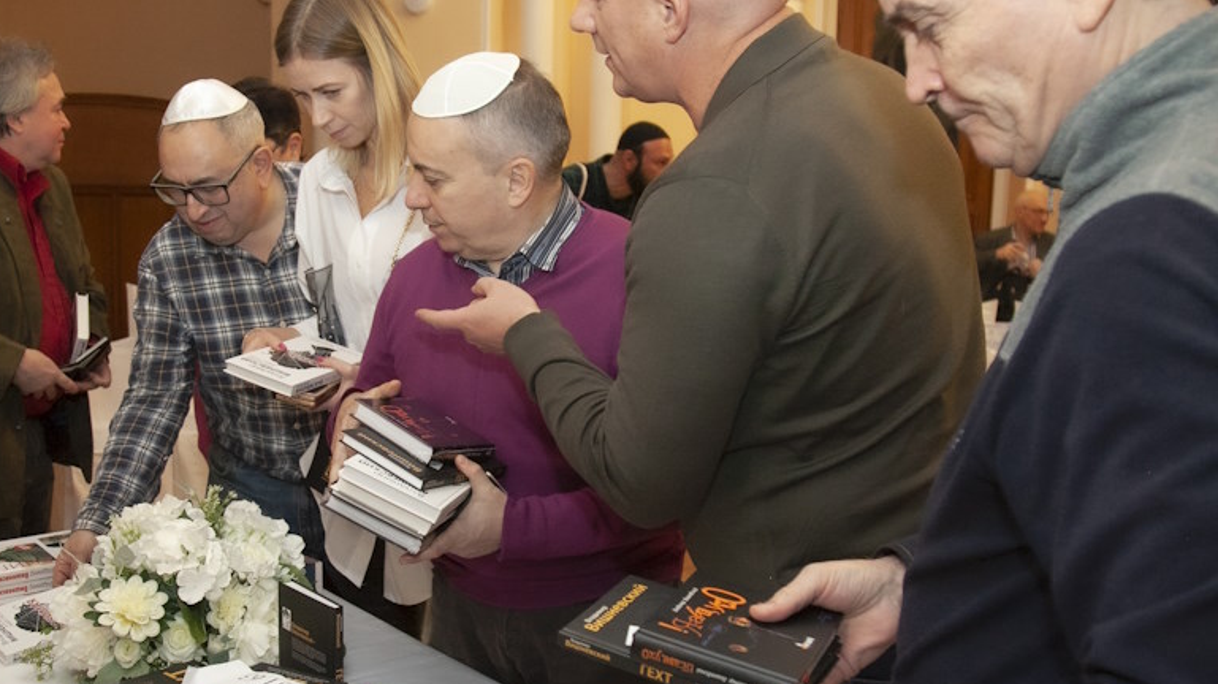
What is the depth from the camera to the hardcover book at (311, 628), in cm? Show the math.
Opposite edges: (307, 586), (306, 680)
Actual span across the view ~ 13.5 cm
Span in the image = sqrt((307 - 306)**2 + (680 - 586)**2) = 94 px
Focal length ~ 1290 px
Depth = focal length * actual span / span in the image = 1290 * 13.5 / 94 = 185.3 cm
